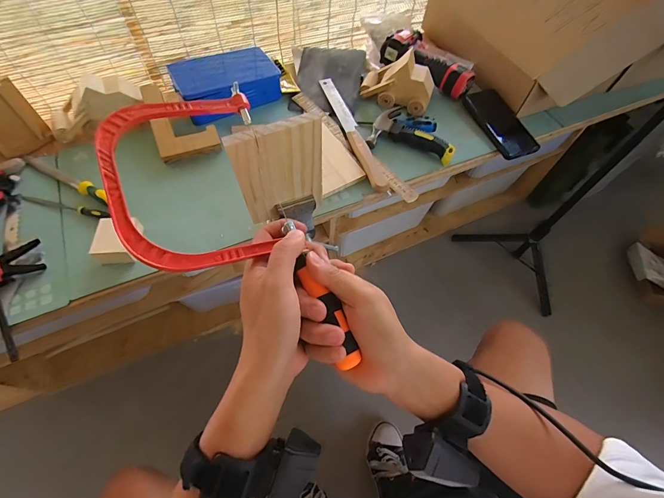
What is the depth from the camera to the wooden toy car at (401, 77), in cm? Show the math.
Edge pixels: (360, 86), (434, 86)
Actual span across the view: about 14.2 cm
Span in the image = 434 - 360 = 74 px
Focal length: about 330 px
Depth = focal length * actual span / span in the image = 330 * 14.2 / 74 = 63.3 cm
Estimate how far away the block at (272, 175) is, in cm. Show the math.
Edge pixels: (227, 156), (322, 125)
Actual span across the view: about 11.4 cm
Span in the image = sqrt((322 - 227)^2 + (156 - 125)^2) = 100 px
Depth = focal length * actual span / span in the image = 330 * 11.4 / 100 = 37.6 cm
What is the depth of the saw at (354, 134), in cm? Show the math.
Edge pixels: (324, 79), (384, 191)
Actual span across the view: about 23.4 cm
Span in the image = sqrt((384 - 324)^2 + (191 - 79)^2) = 127 px
Depth = focal length * actual span / span in the image = 330 * 23.4 / 127 = 60.8 cm
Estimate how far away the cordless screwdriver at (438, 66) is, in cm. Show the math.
Edge pixels: (385, 40), (472, 82)
Actual span across the view: about 20.0 cm
Span in the image = sqrt((472 - 385)^2 + (82 - 40)^2) = 97 px
Depth = focal length * actual span / span in the image = 330 * 20.0 / 97 = 68.0 cm
